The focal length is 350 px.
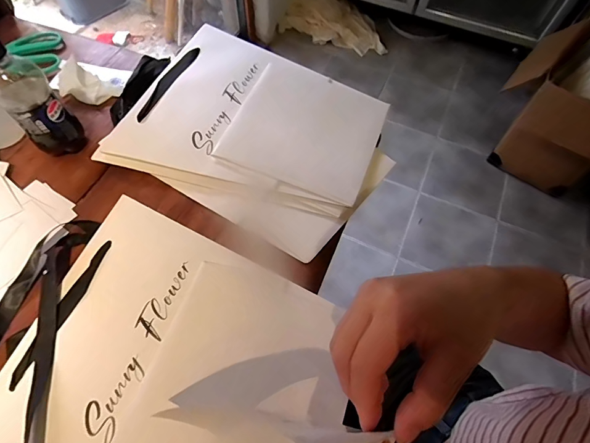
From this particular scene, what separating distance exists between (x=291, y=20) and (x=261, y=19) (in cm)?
21.8

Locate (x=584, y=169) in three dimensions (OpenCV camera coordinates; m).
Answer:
(1.064, -0.189, 1.282)

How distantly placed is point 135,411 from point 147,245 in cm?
17.7

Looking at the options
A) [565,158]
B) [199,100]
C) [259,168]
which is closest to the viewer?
[259,168]

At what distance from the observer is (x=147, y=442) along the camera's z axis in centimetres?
32.6

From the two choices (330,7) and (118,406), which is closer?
(118,406)

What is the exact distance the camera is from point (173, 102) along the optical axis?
1.675 feet

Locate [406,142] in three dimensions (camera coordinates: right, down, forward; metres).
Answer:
(0.505, -0.355, 1.577)

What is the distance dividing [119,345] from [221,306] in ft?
0.359

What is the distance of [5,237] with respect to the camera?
423 millimetres

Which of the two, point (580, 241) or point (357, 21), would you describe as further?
point (357, 21)

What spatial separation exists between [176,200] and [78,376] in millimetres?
220

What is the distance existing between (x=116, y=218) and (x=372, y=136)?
366 millimetres

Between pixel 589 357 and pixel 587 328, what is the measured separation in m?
0.030

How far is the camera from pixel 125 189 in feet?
1.505

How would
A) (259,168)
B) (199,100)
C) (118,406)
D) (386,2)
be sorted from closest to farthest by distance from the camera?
1. (118,406)
2. (259,168)
3. (199,100)
4. (386,2)

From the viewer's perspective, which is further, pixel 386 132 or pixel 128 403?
pixel 386 132

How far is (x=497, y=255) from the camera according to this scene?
1.302 meters

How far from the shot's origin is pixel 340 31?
1.796m

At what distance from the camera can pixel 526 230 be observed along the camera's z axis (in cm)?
137.2

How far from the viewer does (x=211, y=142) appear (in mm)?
481

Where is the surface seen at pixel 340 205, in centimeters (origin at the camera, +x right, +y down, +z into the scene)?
(5.7, -2.1, 44.5)

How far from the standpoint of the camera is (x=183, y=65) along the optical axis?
546 millimetres
